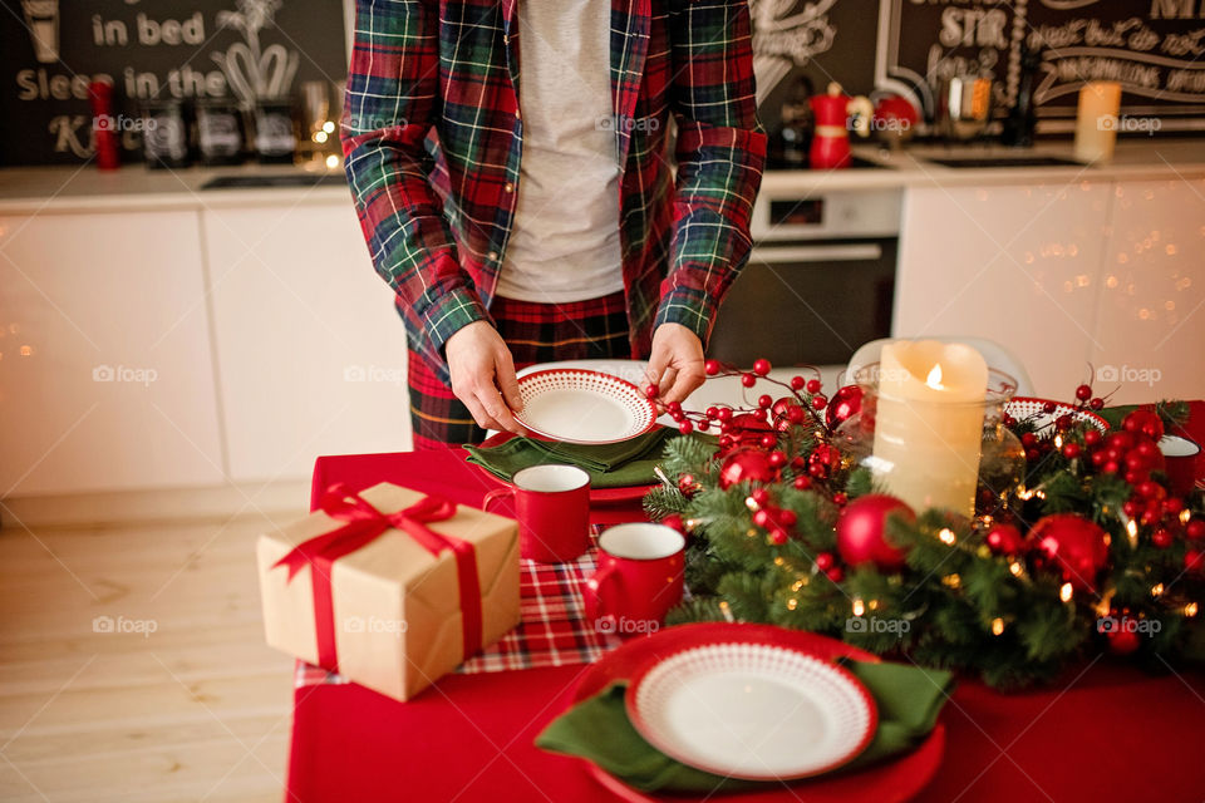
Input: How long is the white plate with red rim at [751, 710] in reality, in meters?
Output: about 0.21 m
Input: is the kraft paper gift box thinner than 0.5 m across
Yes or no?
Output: yes
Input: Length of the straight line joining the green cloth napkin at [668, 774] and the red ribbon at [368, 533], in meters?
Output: about 0.37 m
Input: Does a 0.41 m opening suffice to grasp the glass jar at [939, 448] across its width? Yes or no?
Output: yes
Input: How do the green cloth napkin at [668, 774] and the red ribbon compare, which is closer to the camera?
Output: the green cloth napkin
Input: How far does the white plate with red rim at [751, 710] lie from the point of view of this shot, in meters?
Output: about 1.31 m
